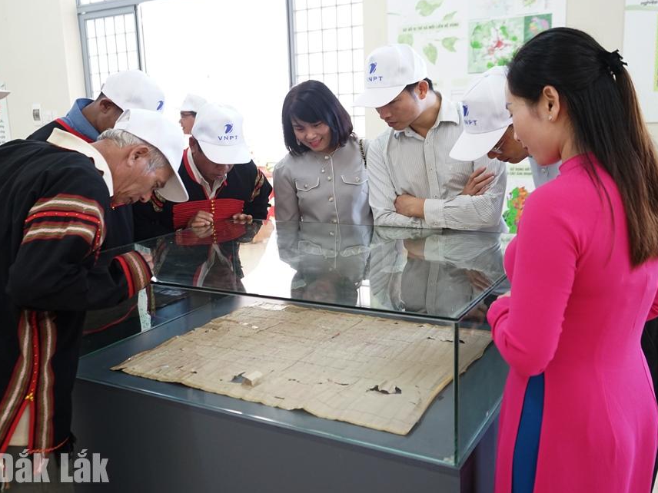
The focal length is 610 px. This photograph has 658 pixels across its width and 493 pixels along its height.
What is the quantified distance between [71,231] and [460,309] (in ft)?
2.56

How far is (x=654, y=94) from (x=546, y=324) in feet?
11.4

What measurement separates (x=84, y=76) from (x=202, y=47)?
1476 mm

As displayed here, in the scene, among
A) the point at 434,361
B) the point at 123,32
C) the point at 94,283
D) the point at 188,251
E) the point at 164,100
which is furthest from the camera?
the point at 123,32

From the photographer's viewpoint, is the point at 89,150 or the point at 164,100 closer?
the point at 89,150

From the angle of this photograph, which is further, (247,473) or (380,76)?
(380,76)

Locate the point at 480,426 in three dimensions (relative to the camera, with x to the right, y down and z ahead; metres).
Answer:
(0.33, 0.39, 1.35)

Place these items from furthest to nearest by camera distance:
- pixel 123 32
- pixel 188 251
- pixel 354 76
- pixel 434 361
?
1. pixel 123 32
2. pixel 354 76
3. pixel 188 251
4. pixel 434 361

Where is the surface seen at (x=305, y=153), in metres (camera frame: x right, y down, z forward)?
(-0.10, -0.40, 2.61)

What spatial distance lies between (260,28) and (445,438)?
200 inches

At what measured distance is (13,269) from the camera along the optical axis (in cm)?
117

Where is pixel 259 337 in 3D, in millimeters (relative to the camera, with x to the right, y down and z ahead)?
(-208, 272, 1811)

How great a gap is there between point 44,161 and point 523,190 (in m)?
3.69

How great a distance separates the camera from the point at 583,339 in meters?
1.08

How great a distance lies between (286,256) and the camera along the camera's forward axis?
73.6 inches

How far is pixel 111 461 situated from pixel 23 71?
19.8 feet

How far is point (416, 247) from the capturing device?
1881mm

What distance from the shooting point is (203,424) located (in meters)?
1.47

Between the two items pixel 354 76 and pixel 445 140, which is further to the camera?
pixel 354 76

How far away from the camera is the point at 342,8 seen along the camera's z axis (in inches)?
205

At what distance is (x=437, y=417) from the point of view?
130 cm

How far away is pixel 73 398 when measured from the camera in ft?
5.63

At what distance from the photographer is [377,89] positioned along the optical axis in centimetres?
218
